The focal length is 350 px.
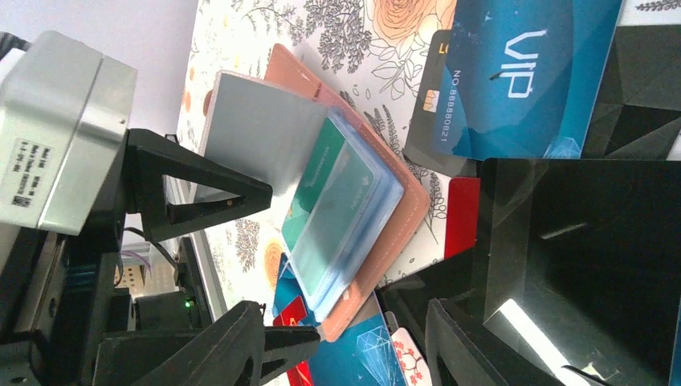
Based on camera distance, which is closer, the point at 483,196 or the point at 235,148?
the point at 483,196

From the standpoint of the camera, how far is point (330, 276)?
0.18 meters

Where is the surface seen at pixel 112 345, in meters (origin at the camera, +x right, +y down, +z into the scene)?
(-0.064, 0.041, 0.095)

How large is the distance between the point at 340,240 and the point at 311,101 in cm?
7.6

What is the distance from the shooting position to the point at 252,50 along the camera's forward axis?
0.29 m

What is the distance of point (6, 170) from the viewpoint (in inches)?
3.30

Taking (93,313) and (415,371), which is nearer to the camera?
(93,313)

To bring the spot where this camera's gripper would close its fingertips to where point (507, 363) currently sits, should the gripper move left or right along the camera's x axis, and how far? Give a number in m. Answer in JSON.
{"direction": "right", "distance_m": 0.027}

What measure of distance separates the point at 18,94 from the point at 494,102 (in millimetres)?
131

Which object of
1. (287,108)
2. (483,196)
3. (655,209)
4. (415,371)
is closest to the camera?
(655,209)

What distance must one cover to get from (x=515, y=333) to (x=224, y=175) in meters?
0.15

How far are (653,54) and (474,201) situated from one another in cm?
6.2

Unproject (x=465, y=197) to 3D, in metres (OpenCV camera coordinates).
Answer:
(0.046, 0.000, 0.127)

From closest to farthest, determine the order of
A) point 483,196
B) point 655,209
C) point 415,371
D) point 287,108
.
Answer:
point 655,209
point 483,196
point 415,371
point 287,108

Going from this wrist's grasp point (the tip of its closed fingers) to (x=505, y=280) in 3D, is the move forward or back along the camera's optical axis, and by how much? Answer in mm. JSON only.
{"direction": "forward", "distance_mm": 19}

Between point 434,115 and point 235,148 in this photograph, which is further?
point 235,148

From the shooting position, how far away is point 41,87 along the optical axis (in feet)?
0.26

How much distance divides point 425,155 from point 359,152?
0.03 meters

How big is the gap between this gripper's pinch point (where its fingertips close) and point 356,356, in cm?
9.5

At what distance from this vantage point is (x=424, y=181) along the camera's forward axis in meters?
0.14

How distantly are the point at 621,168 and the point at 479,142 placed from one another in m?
0.04

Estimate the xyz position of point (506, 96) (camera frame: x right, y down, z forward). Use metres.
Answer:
(0.055, -0.033, 0.114)

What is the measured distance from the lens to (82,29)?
42.4cm

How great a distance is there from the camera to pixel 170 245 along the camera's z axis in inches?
20.47

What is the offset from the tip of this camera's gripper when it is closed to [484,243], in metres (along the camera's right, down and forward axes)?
(0.048, -0.017, 0.025)

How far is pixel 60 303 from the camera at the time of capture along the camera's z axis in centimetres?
12.1

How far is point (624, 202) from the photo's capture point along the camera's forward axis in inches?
3.51
